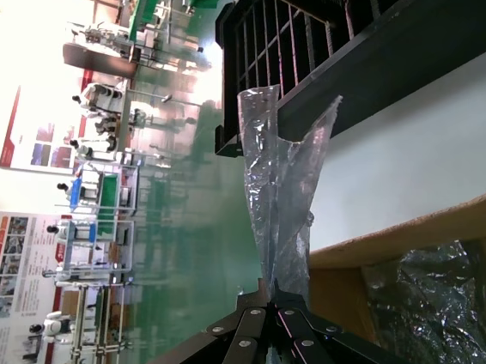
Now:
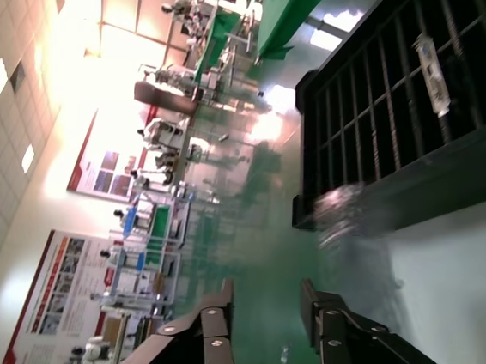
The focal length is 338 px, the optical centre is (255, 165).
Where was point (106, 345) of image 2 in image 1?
[66, 319]
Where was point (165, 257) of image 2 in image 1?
[118, 226]
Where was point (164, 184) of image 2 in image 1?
[108, 151]
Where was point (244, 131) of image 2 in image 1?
[186, 91]
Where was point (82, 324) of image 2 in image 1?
[38, 302]
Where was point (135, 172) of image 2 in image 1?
[75, 142]
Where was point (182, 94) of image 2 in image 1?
[118, 54]
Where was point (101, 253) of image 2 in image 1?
[49, 229]
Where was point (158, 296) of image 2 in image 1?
[115, 265]
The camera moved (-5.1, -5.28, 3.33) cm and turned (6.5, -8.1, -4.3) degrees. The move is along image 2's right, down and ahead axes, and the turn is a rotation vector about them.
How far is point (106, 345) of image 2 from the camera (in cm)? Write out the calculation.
In image 1: (66, 319)
Lens distortion: small
Corrected for the turn = (66, 319) rotated by (-6.5, 8.1, 4.3) degrees = (104, 342)
Disparity in y = 342 - 345 = -3 px, too small to triangulate
Depth: about 568.1 cm
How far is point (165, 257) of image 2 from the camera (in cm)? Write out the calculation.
In image 1: (118, 226)
Lens distortion: small
Corrected for the turn = (118, 226) rotated by (-6.5, 8.1, 4.3) degrees = (163, 254)
Disparity in y = 254 - 257 = -3 px, too small to triangulate
Depth: about 592.2 cm
